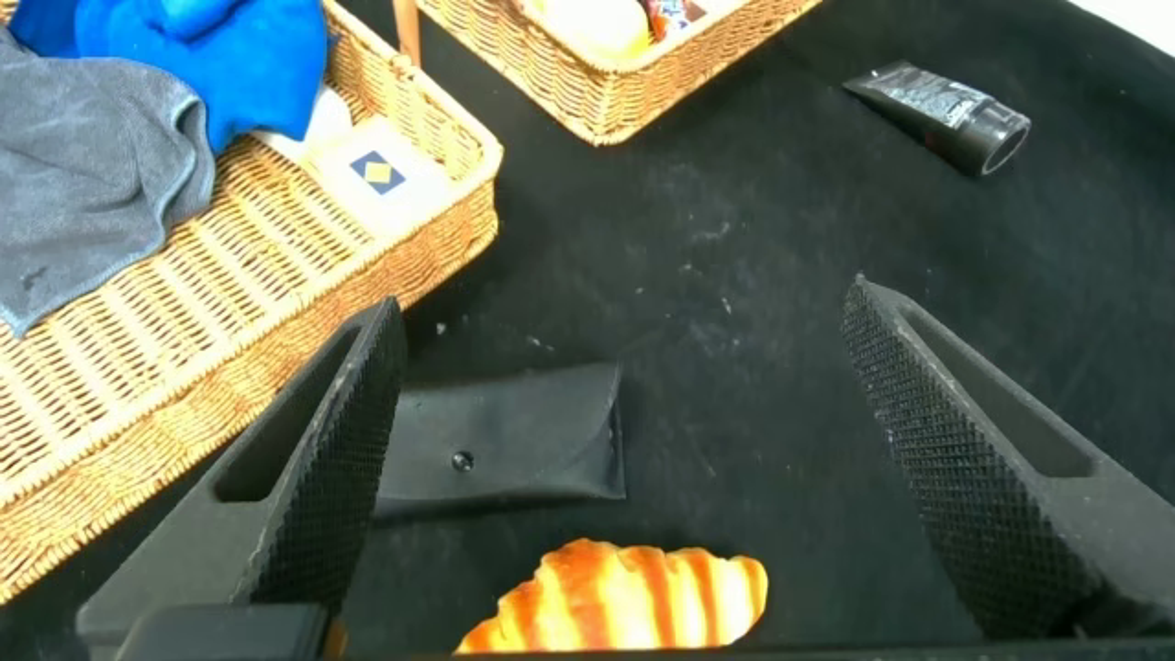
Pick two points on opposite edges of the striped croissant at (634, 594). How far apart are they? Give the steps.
Physical size ≈ 12.3 cm
Edges: (504, 597), (767, 592)
Size in the image = sqrt((767 - 504)^2 + (597 - 592)^2) = 263 px
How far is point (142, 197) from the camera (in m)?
0.33
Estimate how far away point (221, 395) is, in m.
0.28
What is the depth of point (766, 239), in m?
0.41
